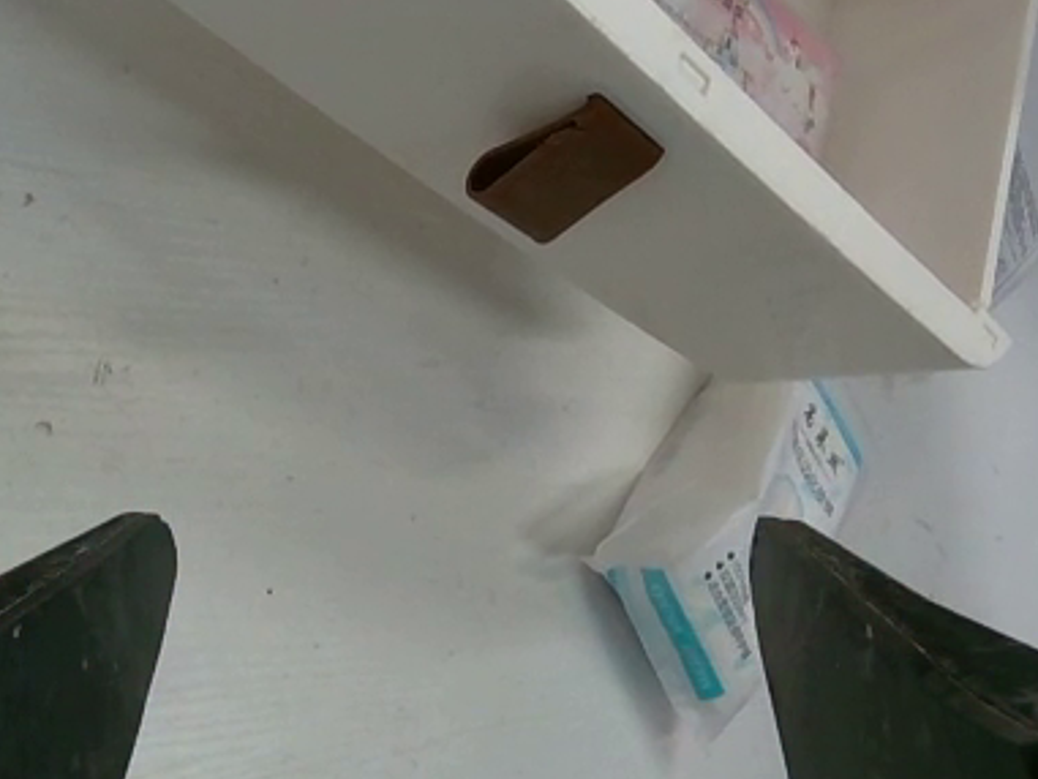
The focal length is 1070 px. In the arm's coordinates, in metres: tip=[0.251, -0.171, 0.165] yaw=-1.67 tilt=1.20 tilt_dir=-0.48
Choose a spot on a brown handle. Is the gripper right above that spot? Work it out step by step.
Brown handle: at (554, 175)
Where the gripper would land: (54, 558)
Error right in the image: about 0.049 m
Error up in the image: about 0.074 m
Image right, in the arm's axes = (cos(yaw), sin(yaw)) = (cos(-1.67), sin(-1.67)) = (-0.099, -0.995)
Image up, in the arm's axes = (-sin(yaw), cos(yaw)) = (0.995, -0.099)
Move = error right * image right + error up * image up = 0.049 * (-0.099, -0.995) + 0.074 * (0.995, -0.099) = (0.069, -0.056) m
Target = tip + move = (0.251, -0.171) + (0.069, -0.056) = (0.320, -0.227) m
Length of the move = sqrt(0.069^2 + (-0.056)^2) = 0.089 m
Lined up (within 0.02 m)? 0.089 >= 0.02, so no
